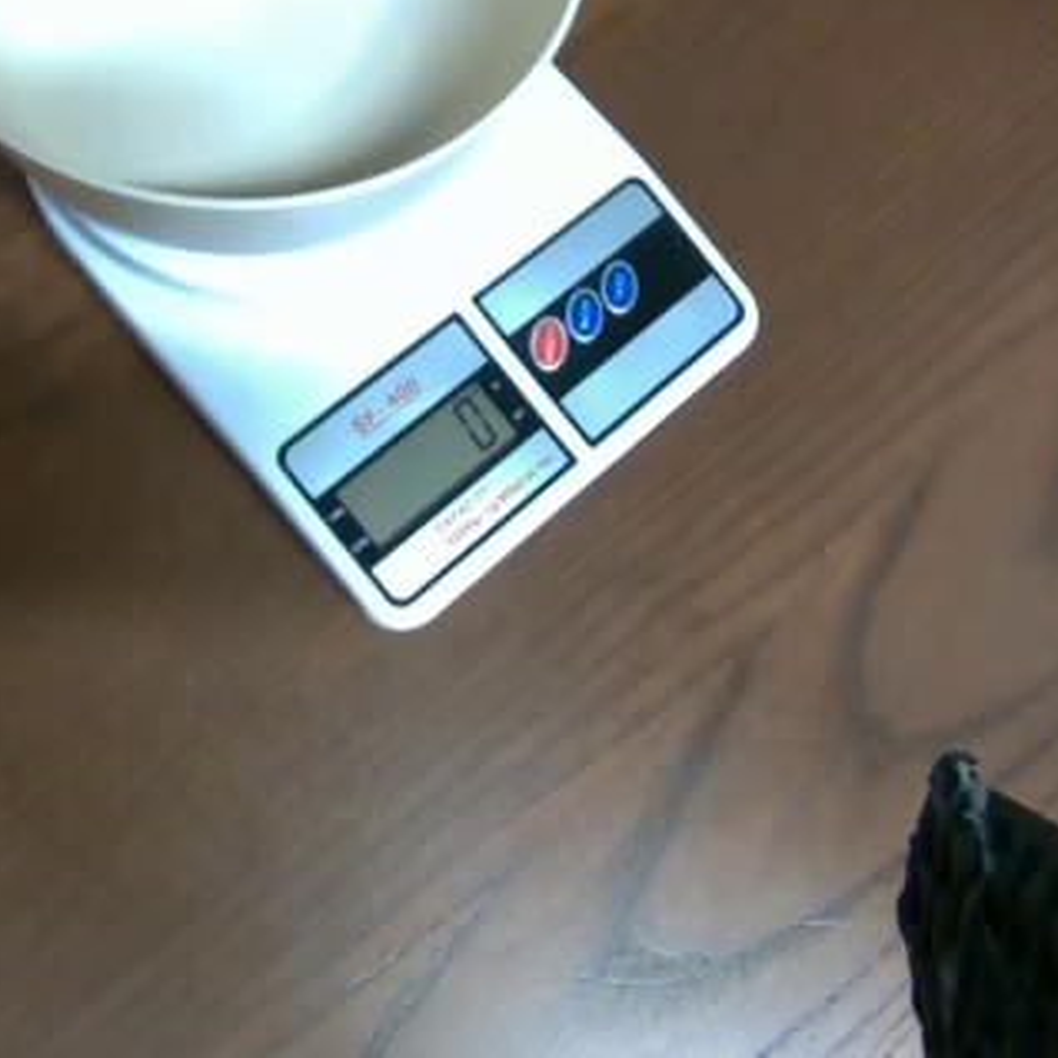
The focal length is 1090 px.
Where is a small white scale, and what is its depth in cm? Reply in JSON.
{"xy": [434, 364], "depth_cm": 30.7}
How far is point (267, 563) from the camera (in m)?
0.307
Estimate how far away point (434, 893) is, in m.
0.289
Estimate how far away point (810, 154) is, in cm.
36.3
